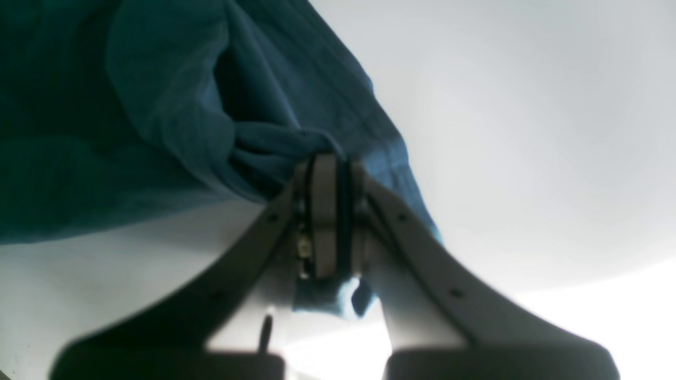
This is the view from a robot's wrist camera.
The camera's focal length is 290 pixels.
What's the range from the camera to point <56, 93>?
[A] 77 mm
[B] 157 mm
B

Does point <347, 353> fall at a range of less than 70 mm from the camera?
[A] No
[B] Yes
A

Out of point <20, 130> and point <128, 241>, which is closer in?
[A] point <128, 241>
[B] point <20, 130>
B

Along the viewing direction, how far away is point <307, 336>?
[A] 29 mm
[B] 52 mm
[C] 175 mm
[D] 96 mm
C

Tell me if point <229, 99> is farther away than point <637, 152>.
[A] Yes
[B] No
B

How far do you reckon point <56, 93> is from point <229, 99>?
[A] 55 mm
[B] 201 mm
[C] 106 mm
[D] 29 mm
C

